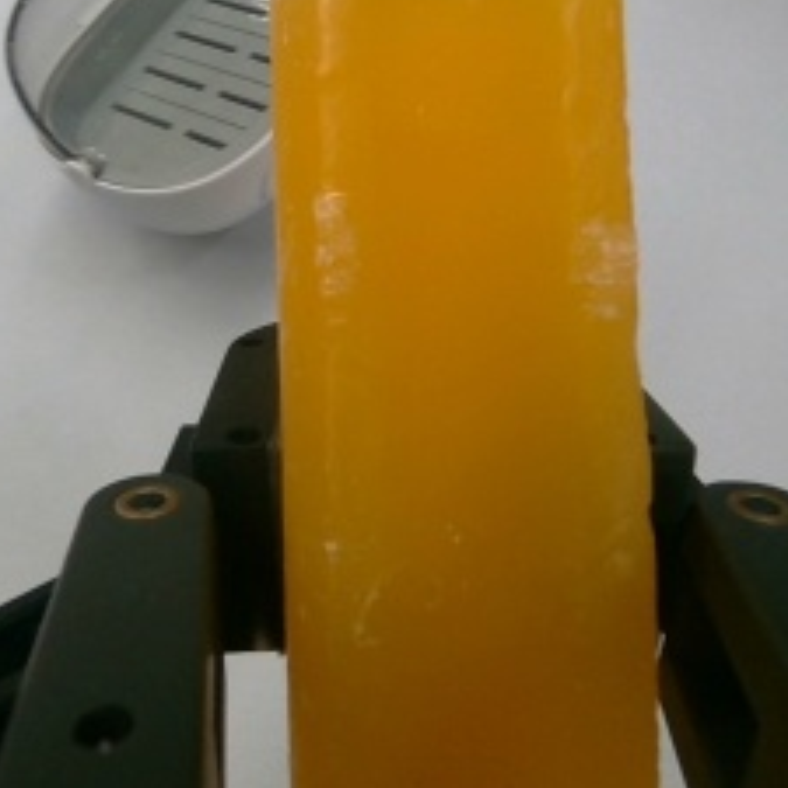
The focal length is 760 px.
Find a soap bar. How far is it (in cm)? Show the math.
Pixel: (471, 551)
Edge pixels: (281, 409), (638, 402)
Size in the image = sqrt((638 - 281)^2 + (409 - 402)^2) = 357 px
True size ≈ 3.5 cm
Distance from the camera = focal length * true size / size in the image = 760 * 3.5 / 357 = 7.5 cm
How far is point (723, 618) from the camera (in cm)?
6.8
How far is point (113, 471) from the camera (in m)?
0.231
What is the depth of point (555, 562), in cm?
7.2
